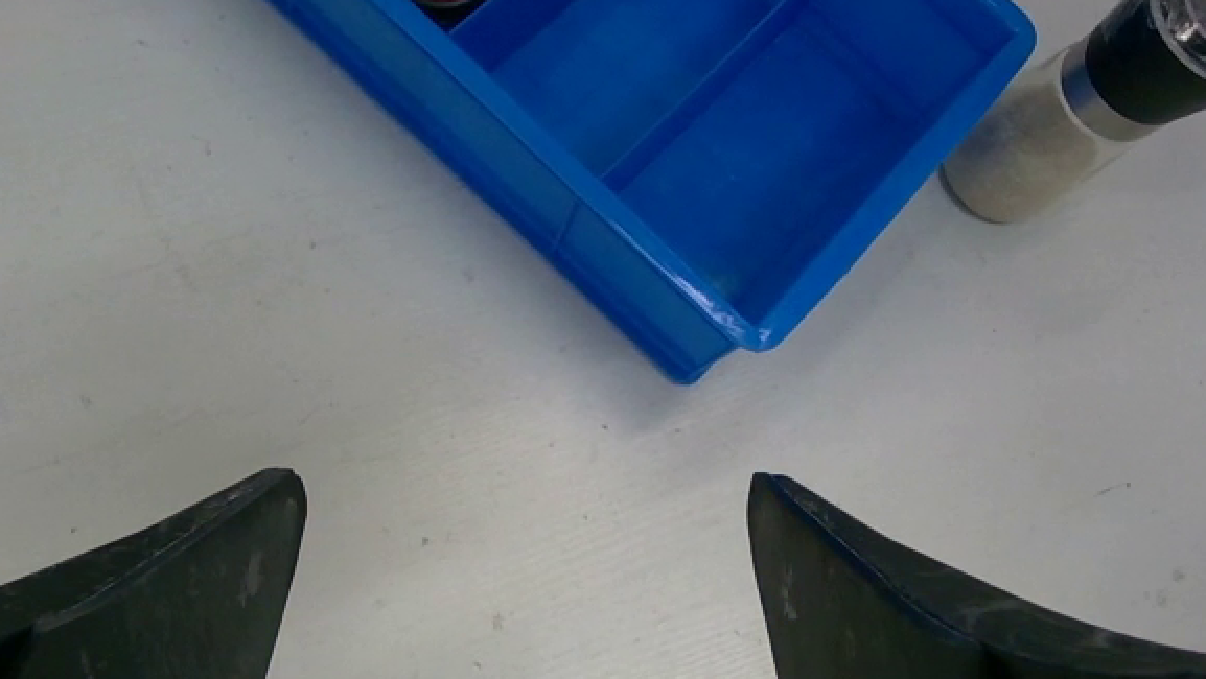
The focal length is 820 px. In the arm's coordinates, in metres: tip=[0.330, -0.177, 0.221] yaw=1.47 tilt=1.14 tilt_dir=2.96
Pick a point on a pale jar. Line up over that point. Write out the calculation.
Pale jar: at (1100, 88)
Spot straight below the gripper: (455, 555)
Offset right in the image ~ 0.245 m
Offset up in the image ~ 0.180 m
Image right, in the arm's axes = (cos(yaw), sin(yaw)) = (cos(1.47), sin(1.47)) = (0.101, 0.995)
Image up, in the arm's axes = (-sin(yaw), cos(yaw)) = (-0.995, 0.101)
Move = offset right * image right + offset up * image up = 0.245 * (0.101, 0.995) + 0.180 * (-0.995, 0.101) = (-0.154, 0.262) m
New position = tip + move = (0.330, -0.177) + (-0.154, 0.262) = (0.176, 0.085) m
Distance to move = sqrt((-0.154)**2 + 0.262**2) = 0.304 m
Lined up to begin with (within 0.02 m)? 0.304 >= 0.02, so no
